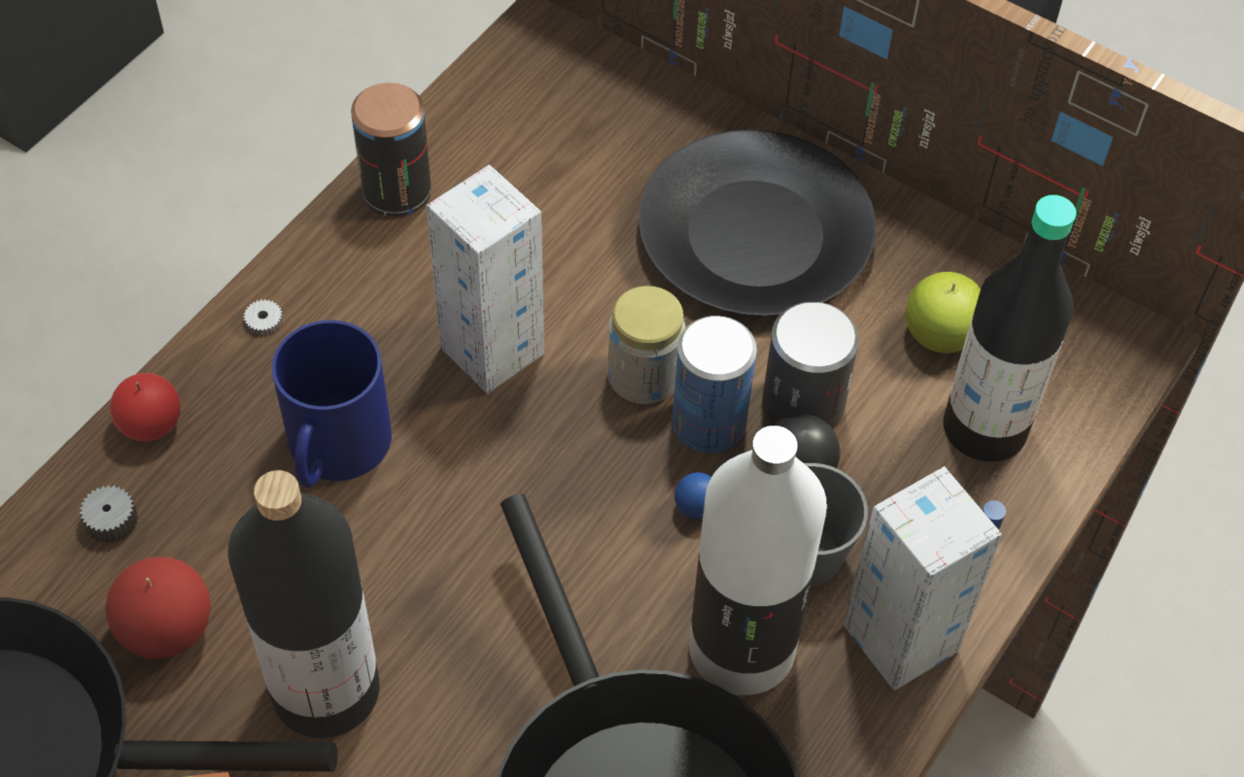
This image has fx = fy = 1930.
Estimate the camera's range to the cap seen at (x=994, y=512).
a. 11.3 feet b. 5.4 feet
Answer: b
Determine whether point (x=807, y=545) is located at a distance greater than 8.2 feet from the camera.
a. Yes b. No
Answer: b
Compute the depth of the box seen at (x=488, y=277) in camera coordinates.
a. 9.1 feet b. 5.2 feet
Answer: b
In this picture, how far from the camera is the bottle seen at (x=1013, y=342)?
a. 8.8 feet b. 2.9 feet c. 15.3 feet d. 5.1 feet
Answer: d
